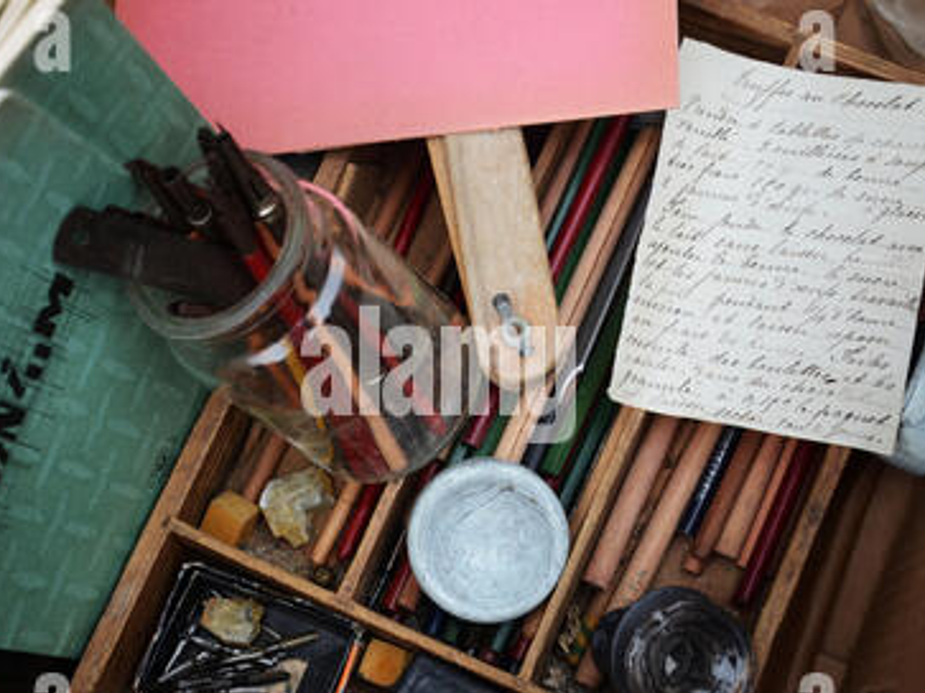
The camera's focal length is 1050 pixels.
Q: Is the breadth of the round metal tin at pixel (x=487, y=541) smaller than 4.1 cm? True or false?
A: False
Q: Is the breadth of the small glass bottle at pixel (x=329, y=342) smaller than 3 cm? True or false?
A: False
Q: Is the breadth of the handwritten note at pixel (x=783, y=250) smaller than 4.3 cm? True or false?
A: False
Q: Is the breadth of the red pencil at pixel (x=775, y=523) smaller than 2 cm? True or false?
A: True
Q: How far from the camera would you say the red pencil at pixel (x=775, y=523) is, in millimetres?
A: 394 mm
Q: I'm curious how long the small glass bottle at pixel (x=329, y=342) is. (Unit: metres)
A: 0.121 m
